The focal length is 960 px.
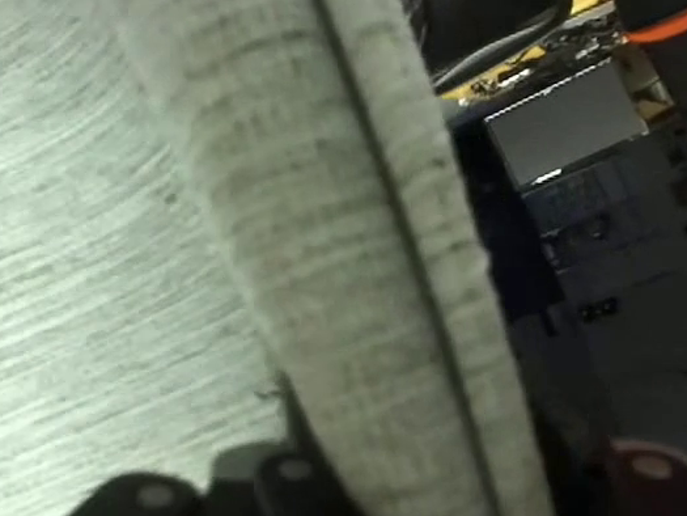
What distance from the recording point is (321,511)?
0.384 feet

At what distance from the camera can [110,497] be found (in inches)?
4.52

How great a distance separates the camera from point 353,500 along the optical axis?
12.0 cm

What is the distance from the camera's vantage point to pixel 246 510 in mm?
124

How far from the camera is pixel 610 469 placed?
0.441 feet

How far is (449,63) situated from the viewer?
2880 millimetres

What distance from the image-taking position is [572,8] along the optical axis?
3241 millimetres

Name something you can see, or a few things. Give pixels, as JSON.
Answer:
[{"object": "curtain", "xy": [299, 194]}]

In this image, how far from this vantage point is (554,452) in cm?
15.1
